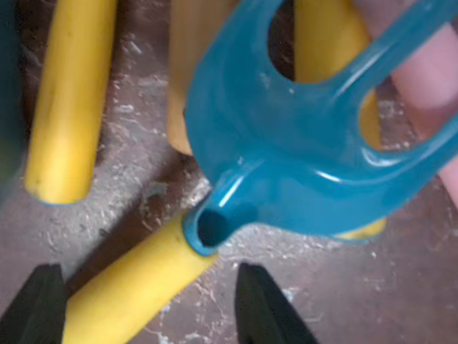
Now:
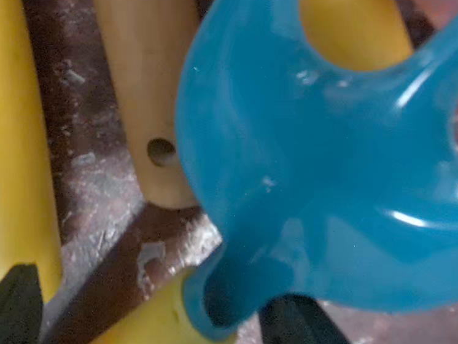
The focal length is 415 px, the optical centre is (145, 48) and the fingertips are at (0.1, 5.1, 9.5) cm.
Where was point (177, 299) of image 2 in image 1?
[178, 228]
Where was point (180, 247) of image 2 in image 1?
[179, 190]
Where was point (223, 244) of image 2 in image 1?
[212, 191]
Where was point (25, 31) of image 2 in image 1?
[115, 6]
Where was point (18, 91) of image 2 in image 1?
[102, 47]
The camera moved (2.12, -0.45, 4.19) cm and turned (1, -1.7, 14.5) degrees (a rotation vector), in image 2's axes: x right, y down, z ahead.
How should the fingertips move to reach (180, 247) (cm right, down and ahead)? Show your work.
Same point in image 1: (179, 190)
Lens distortion: small
With the camera's turn undone = (179, 190) rotated by (-1, 1.7, -14.5) degrees = (227, 184)
Disparity in y = 184 - 247 = -63 px
Pixels from centre = 184 - 48 = 136 px
Depth = (focal length * move down - pixels from centre * move ahead) / disparity = (415 * (-0.45) - 136 * 4.19) / (-63) = (-186.75 - 569.84) / (-63) = -756.59 / (-63) = 12.0 cm
Right of the camera: about 1.0 cm
Down from the camera: about 5.4 cm
Offset = (right, down, depth) - fingertips = (1.0, 5.4, 12.0) - (0.1, 5.1, 9.5) = (0.9, 0.3, 2.5) cm
Would the fingertips close on that exact spot? no
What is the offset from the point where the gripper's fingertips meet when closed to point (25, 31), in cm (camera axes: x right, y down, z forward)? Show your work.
Same point in image 1: (115, 6)
Lens distortion: small
With the camera's turn undone = (115, 6) rotated by (-1, 1.7, -14.5) degrees = (119, 21)
Disparity in x = 119 - 25 = 94 px
Pixels from centre = 119 - 145 = -26 px
Depth = (focal length * move right - pixels from centre * move ahead) / disparity = (415 * 2.12 - (-26) * 4.19) / 94 = (879.8 - (-108.94)) / 94 = 988.74 / 94 = 10.5 cm
Right of the camera = (x - centre x) * depth / focal length = (25 - 145) * 10.5 / 415 = -3.0 cm
Down from the camera = (y - centre y) * depth / focal length = (31 - 48) * 10.5 / 415 = -0.4 cm
Offset = (right, down, depth) - fingertips = (-3.0, -0.4, 10.5) - (0.1, 5.1, 9.5) = (-3.1, -5.5, 1.0) cm
Would the fingertips close on that exact spot? no
